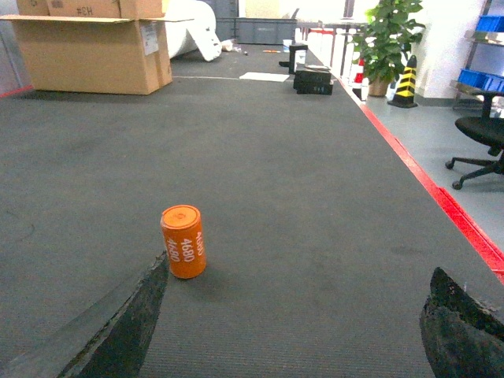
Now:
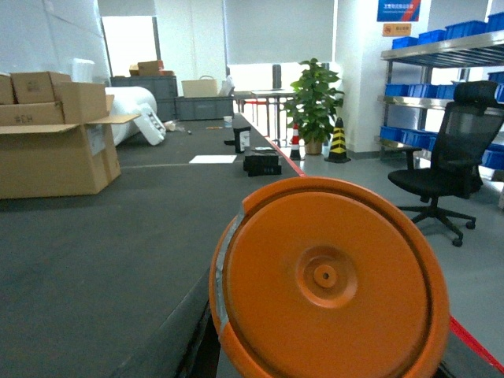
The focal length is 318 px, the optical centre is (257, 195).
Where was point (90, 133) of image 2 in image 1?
[145, 31]
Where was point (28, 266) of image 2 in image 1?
[82, 140]
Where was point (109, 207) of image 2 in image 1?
[157, 105]
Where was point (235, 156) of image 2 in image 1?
[288, 76]
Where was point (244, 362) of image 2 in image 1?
moved
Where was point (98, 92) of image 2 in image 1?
out of view
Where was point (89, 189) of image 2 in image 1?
[141, 89]
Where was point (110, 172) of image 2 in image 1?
[162, 76]
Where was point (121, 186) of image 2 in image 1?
[171, 90]
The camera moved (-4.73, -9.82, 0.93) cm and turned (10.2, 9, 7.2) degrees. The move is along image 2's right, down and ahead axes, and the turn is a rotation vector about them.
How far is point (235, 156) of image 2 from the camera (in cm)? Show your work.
Same point in image 1: (288, 76)
Lens distortion: small
Without the rotation = (288, 76) rotated by (-10.2, -9, -7.2) degrees = (227, 137)
Disparity in y = 137 - 156 = -19 px
Pixels from centre = 137 - 195 = -58 px
Depth = (focal length * move down - pixels from centre * move ahead) / disparity = (318 * (-9.82) - (-58) * 0.93) / (-19) = (-3122.76 - (-53.94)) / (-19) = -3068.82 / (-19) = 161.5 cm
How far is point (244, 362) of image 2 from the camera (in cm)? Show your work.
Same point in image 1: it moved, so can't triangulate
Estimated depth: about 6.5 cm
